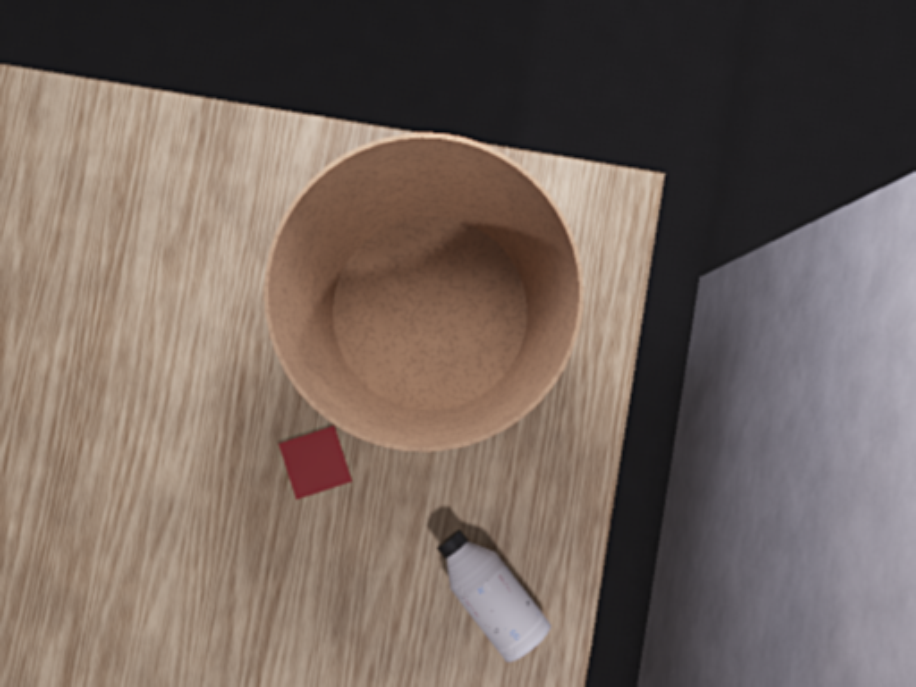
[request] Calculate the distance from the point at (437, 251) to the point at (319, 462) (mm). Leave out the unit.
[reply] 244
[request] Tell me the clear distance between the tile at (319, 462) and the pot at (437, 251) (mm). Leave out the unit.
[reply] 48
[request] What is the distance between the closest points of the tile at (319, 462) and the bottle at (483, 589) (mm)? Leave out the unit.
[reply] 107
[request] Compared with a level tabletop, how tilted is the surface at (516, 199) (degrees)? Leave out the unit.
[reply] 83
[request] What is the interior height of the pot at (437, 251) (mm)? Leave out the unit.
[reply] 198
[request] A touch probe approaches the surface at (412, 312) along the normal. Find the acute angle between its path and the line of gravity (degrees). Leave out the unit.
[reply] 0
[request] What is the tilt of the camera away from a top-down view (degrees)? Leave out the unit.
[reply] 3
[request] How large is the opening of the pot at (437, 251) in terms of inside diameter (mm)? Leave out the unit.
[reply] 251
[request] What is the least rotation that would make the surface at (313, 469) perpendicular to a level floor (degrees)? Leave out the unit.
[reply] 90
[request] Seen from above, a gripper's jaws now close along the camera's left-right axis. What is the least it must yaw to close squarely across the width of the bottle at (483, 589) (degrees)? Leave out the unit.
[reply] 43
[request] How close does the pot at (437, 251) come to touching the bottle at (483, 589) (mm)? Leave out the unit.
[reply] 110
